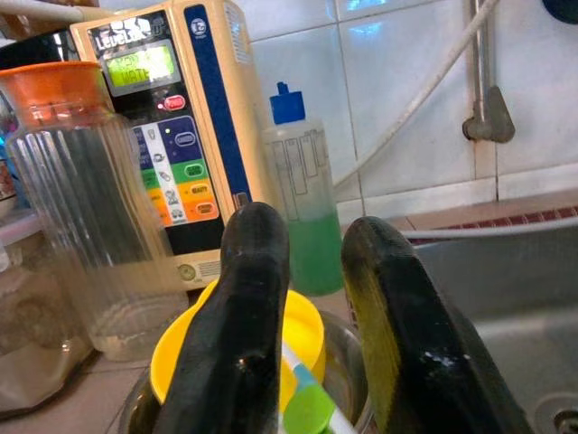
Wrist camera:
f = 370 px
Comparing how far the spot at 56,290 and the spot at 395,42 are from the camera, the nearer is the spot at 56,290.
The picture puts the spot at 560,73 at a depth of 463 millimetres.
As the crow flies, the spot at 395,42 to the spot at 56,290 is 463 millimetres.
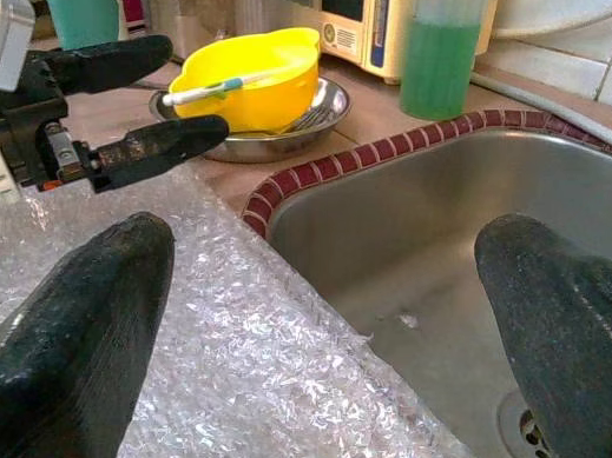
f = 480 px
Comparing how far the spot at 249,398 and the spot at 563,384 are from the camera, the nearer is the spot at 563,384.
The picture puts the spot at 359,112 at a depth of 431 millimetres.
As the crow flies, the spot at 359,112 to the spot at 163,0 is 258 millimetres.
